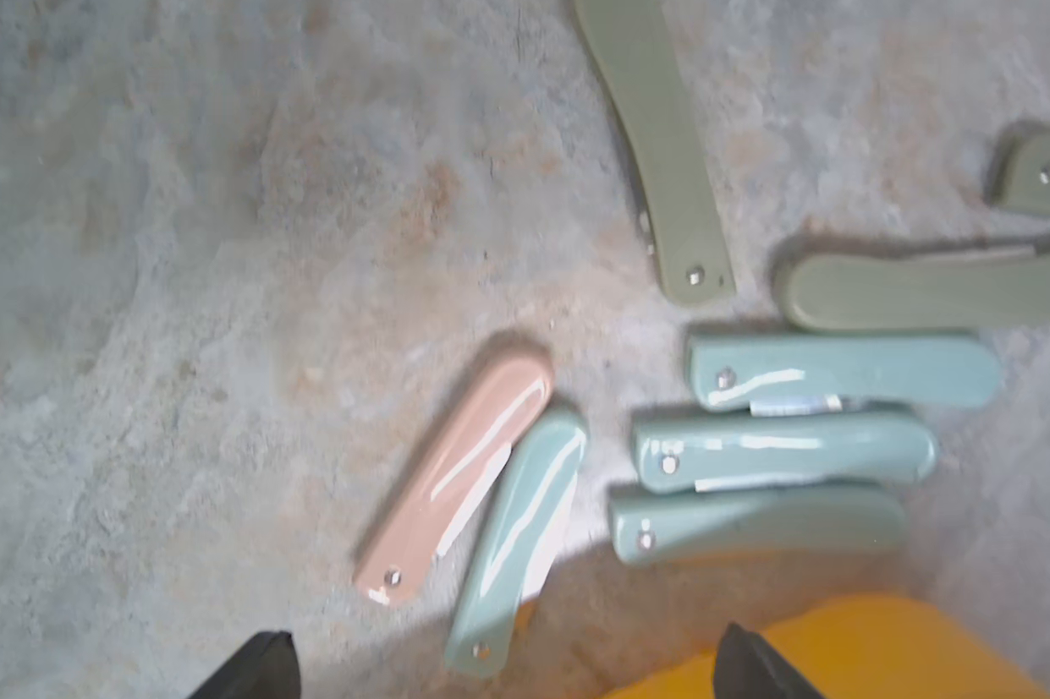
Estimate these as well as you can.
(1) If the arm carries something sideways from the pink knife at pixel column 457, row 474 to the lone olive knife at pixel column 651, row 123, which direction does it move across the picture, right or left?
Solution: right
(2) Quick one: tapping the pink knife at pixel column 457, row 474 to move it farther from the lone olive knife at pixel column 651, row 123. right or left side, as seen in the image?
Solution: right
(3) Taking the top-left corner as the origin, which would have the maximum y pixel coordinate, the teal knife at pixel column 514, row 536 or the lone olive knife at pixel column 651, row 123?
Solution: the teal knife
